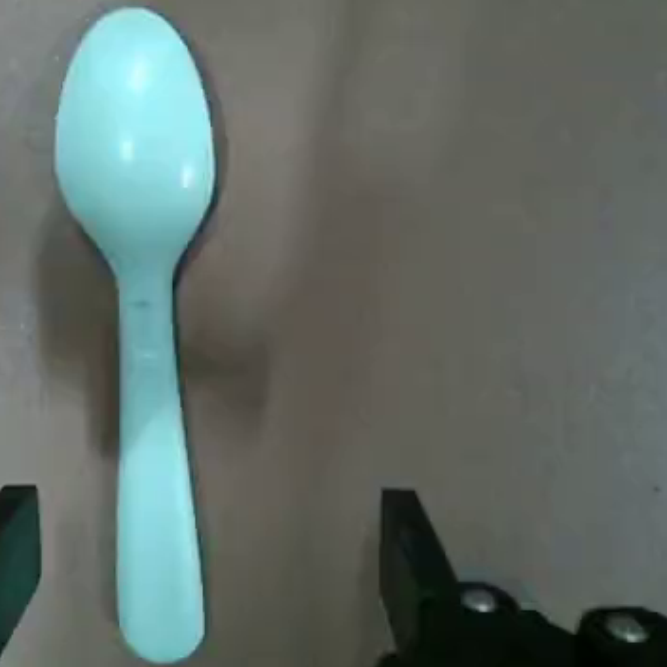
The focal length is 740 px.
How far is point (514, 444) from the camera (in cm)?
17.8
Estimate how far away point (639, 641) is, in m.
0.091
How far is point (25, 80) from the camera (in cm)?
15.6
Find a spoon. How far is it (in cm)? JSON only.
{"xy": [139, 169], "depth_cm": 15.0}
